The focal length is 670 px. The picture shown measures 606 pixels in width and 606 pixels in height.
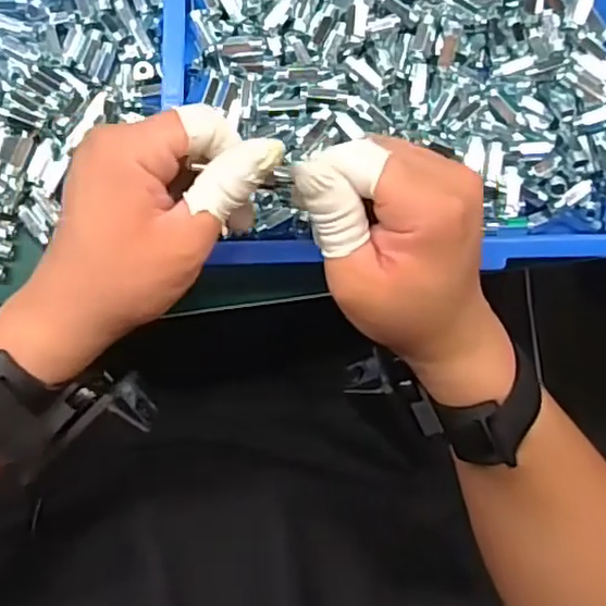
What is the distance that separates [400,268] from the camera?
301 millimetres

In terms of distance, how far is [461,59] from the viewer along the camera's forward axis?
0.391 m

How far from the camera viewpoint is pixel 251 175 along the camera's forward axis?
276 mm

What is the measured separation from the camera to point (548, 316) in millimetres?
1358

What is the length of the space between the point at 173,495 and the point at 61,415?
0.703 ft

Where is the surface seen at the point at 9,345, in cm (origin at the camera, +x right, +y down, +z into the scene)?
(-12.7, 1.5, 28.5)

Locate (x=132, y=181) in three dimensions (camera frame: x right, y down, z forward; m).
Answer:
(-0.072, -0.053, 0.270)

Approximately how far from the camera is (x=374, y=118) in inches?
14.88

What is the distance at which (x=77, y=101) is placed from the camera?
37.0 cm

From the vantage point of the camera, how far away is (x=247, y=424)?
21.35 inches

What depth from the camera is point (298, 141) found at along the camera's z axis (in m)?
0.368

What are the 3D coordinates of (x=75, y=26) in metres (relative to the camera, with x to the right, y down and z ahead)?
(-0.141, -0.172, 0.372)

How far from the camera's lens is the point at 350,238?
30.0cm
